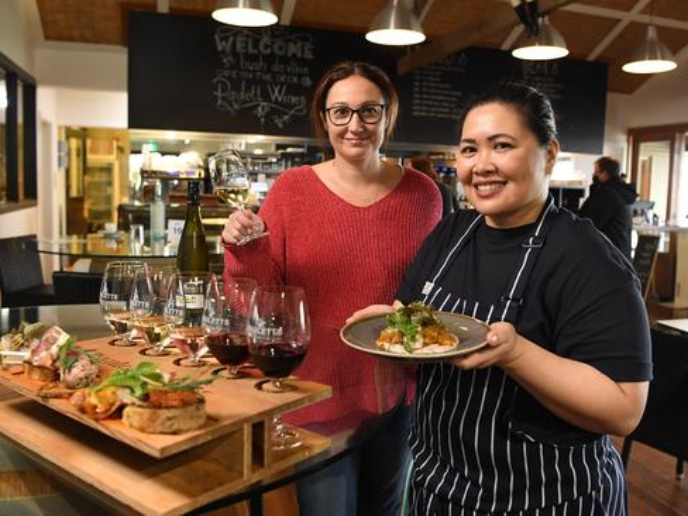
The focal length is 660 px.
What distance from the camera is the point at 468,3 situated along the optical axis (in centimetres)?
648

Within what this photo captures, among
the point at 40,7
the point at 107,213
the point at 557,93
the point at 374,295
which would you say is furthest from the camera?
the point at 107,213

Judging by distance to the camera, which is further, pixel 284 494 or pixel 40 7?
pixel 40 7

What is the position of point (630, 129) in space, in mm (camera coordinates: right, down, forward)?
(3924, -1766, 8852)

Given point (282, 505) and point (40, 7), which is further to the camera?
point (40, 7)

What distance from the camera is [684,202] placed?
861 centimetres

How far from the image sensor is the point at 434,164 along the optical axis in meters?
7.42

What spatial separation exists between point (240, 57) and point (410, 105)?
1887mm

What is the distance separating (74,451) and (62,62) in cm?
673

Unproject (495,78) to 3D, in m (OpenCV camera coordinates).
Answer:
(1.74, -2.06, 7.51)

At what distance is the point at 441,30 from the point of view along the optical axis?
6875mm

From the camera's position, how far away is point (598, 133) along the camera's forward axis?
316 inches

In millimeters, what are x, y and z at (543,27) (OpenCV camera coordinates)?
(1491, -1723, 4874)

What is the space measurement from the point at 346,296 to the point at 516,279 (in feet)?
1.73

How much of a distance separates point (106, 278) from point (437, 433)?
752 mm

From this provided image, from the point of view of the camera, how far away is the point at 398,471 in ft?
5.55

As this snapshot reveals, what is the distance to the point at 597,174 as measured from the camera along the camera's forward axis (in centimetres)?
550

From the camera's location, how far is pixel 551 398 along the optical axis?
1.08 m

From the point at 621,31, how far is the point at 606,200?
3.03 metres

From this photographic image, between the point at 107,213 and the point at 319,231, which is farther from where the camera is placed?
the point at 107,213

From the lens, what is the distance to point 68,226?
36.4 feet

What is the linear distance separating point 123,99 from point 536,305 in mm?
8891

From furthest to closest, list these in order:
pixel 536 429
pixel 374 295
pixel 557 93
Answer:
pixel 557 93 → pixel 374 295 → pixel 536 429
